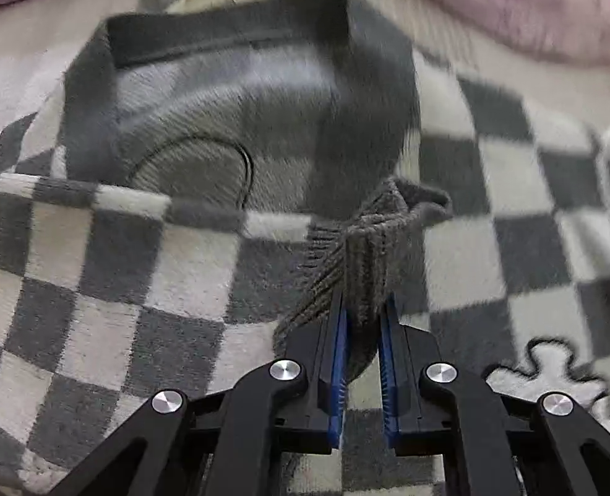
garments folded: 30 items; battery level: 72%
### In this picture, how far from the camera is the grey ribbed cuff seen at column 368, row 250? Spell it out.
eleven centimetres

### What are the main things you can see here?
Checked knit garment, gripper jaws, pink fabric

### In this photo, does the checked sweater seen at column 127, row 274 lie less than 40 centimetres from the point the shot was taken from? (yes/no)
yes

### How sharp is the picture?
It is somewhat soft and grainy, with the fabric's fine detail a little blurred.

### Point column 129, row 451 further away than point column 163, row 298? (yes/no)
no

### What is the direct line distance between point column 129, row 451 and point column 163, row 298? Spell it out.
thirteen centimetres

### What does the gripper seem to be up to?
It seems to be handling or folding a piece of clothing, with its jaws at a bunched-up grey ribbed part.

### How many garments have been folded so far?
30 items have been folded so far.

